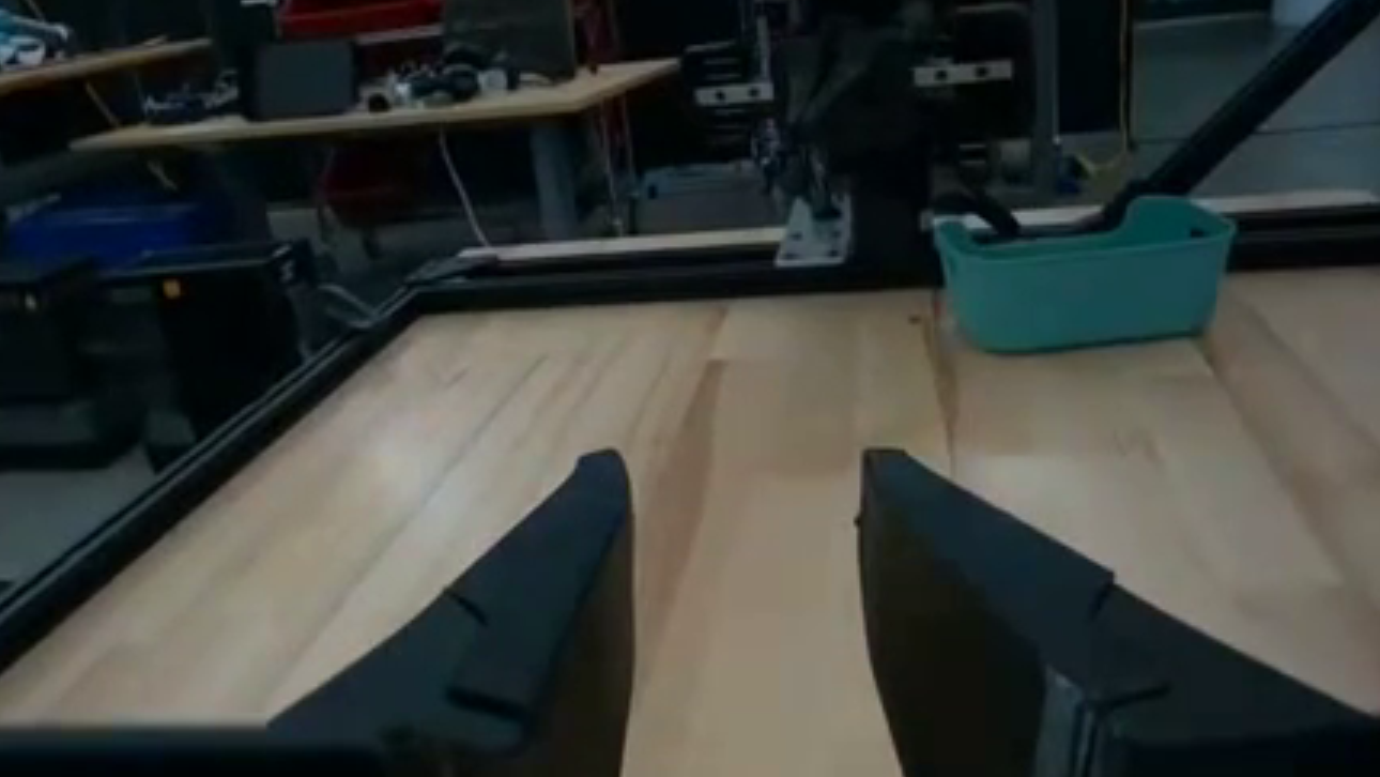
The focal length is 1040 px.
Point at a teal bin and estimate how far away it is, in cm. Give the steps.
Location: (1121, 284)
Edge pixels: (948, 290), (1228, 259)
Span in the image = sqrt((1228 - 948)^2 + (290 - 259)^2) = 282 px
Real span ≈ 15.2 cm
Distance from the camera = focal length * real span / span in the image = 1040 * 15.2 / 282 = 56.1 cm
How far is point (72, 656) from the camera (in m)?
0.438
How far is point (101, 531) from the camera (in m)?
0.511
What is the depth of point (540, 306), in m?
0.800
